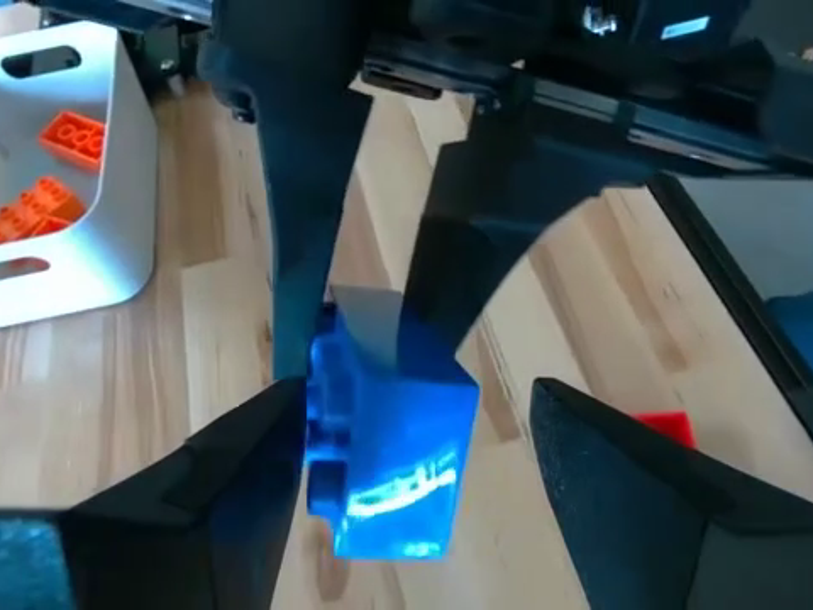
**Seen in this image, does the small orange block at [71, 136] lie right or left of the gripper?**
Left

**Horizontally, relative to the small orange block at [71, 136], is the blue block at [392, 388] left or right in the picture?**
Right

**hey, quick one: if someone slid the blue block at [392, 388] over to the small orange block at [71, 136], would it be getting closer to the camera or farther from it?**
Farther

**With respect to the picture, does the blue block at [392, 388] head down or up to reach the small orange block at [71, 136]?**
Up

